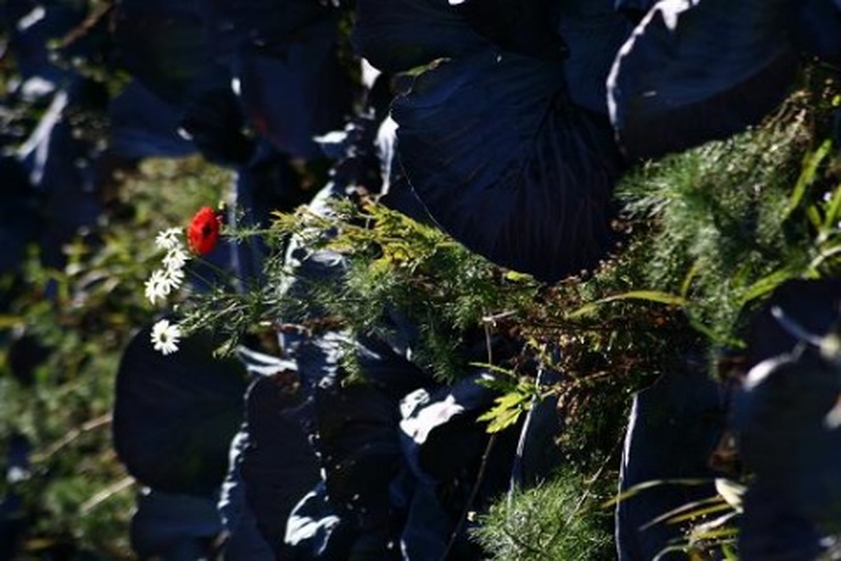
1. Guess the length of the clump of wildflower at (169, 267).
77 millimeters
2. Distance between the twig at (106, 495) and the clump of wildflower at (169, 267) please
1276 millimeters
